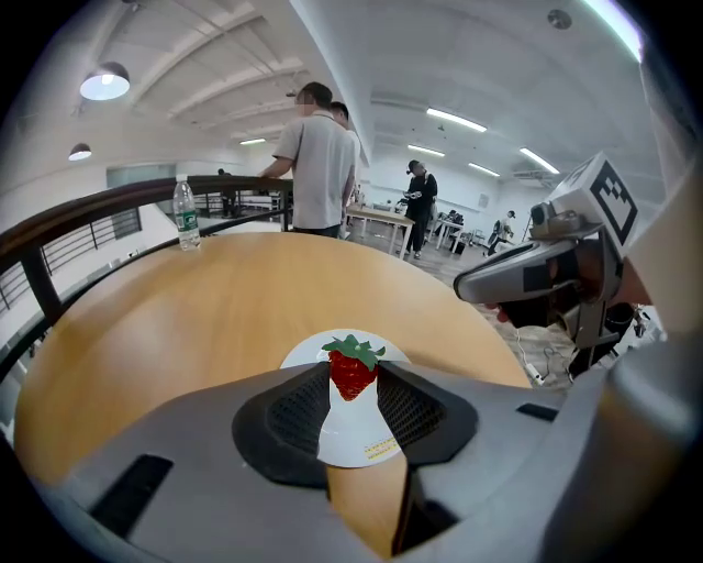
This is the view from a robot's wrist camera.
distance point (x=208, y=283) and point (x=310, y=315)
(in m)
About 0.234 m

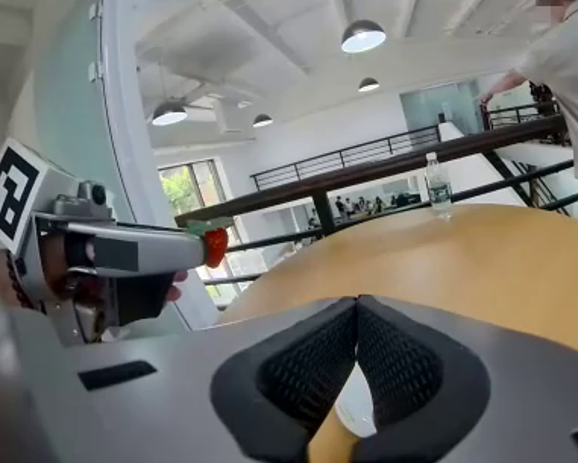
distance point (x=351, y=302) and point (x=264, y=23)
(in m)
About 4.506 m

